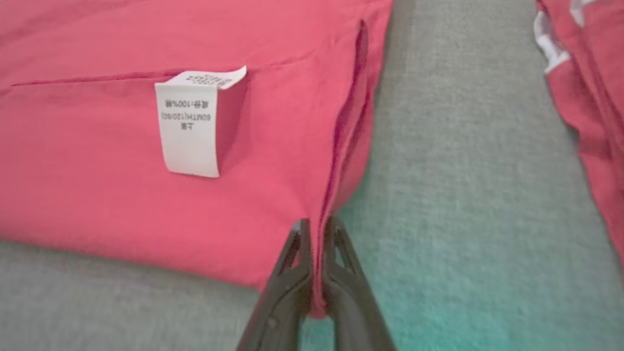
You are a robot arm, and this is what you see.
- Estimate the camera's range to the garment @ column 96, row 139.
- 0.146 m.
- Estimate the camera's range to point column 320, row 159.
- 0.117 m.
- Estimate the camera's range to point column 61, row 279.
- 0.117 m.
- Estimate the camera's range to point column 37, row 183.
- 0.134 m.
- Estimate the camera's range to point column 304, row 39.
- 0.169 m.
- Estimate the camera's range to point column 378, row 177.
- 0.123 m.
